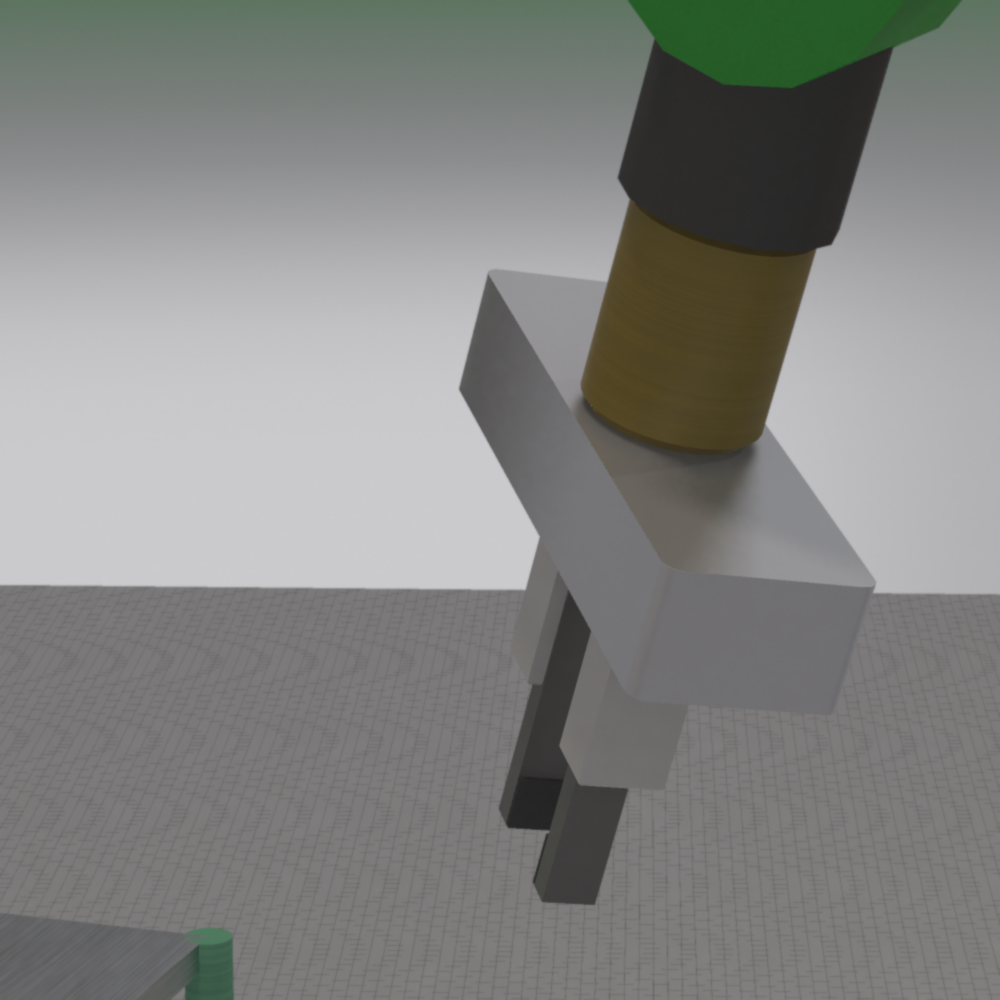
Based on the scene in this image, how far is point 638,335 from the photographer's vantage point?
0.81m

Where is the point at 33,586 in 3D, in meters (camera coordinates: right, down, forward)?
(-0.707, 0.131, 5.323)

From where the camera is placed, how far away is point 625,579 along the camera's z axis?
2.570 ft

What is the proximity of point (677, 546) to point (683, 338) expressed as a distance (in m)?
0.06

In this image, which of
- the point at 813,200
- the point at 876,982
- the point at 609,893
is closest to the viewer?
the point at 813,200

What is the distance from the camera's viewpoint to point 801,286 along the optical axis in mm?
811

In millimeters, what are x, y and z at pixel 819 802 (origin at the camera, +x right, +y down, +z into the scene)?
(391, 370, 4300)

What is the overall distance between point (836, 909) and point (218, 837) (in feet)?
2.47

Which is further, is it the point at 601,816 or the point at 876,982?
the point at 876,982

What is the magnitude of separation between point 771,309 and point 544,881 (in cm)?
16.0

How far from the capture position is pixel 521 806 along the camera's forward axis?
0.90 meters

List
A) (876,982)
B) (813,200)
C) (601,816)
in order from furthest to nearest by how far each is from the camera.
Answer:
(876,982) > (601,816) > (813,200)

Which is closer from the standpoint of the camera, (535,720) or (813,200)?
(813,200)

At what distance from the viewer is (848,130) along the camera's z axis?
0.79 m

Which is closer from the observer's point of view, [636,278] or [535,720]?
[636,278]

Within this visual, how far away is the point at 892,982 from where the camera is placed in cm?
370.9

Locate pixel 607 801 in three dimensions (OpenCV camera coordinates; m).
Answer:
(0.026, 0.074, 0.859)

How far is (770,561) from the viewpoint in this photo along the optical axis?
0.78m

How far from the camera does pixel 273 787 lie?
14.306 feet

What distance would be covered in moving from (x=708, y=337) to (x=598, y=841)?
0.14m

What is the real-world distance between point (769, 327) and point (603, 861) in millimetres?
147

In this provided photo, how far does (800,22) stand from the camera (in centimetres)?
75.2

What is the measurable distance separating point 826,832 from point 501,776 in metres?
0.45
